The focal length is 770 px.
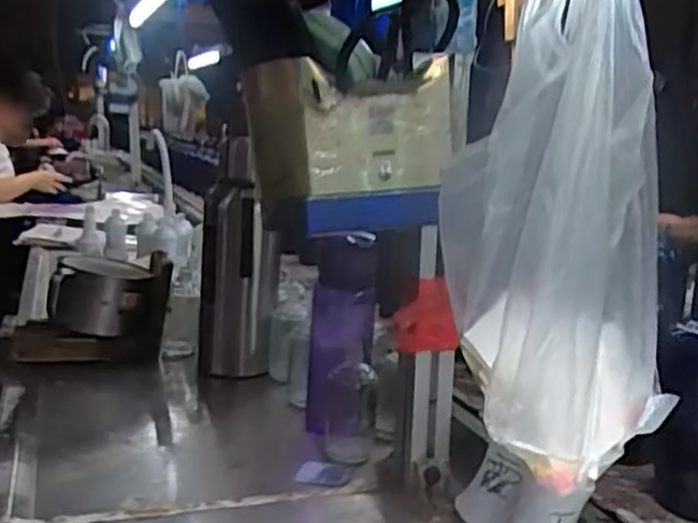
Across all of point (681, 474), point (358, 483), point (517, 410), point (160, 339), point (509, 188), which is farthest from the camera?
point (160, 339)

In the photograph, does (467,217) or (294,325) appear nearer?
(467,217)

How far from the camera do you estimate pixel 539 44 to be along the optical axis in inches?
17.91

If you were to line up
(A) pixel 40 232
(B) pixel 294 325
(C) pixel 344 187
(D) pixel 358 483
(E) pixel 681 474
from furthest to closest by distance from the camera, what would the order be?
(A) pixel 40 232 → (B) pixel 294 325 → (D) pixel 358 483 → (E) pixel 681 474 → (C) pixel 344 187

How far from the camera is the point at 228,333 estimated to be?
111.0 centimetres

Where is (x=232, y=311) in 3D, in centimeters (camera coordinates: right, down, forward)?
(-16.5, 7.1, 109.0)

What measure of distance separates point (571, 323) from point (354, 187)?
244mm

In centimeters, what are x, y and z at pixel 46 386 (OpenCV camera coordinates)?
(-39.6, 16.3, 100.9)

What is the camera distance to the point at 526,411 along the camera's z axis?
1.352 feet

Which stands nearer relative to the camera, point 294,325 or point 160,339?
point 294,325

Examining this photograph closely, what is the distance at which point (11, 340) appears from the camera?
105.8 centimetres

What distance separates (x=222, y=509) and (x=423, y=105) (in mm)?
399

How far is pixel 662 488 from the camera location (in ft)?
2.301

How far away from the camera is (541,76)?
0.458 m

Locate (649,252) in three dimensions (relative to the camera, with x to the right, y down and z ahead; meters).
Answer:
(0.197, -0.006, 0.509)

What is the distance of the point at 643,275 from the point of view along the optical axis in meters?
0.514

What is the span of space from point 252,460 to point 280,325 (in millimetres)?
268

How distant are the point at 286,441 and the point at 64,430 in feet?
0.817

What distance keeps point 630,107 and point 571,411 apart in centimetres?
19.4

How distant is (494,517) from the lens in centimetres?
67.9

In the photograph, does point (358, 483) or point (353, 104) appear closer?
point (353, 104)

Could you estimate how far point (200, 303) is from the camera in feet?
3.597

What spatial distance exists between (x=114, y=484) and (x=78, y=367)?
0.275 meters
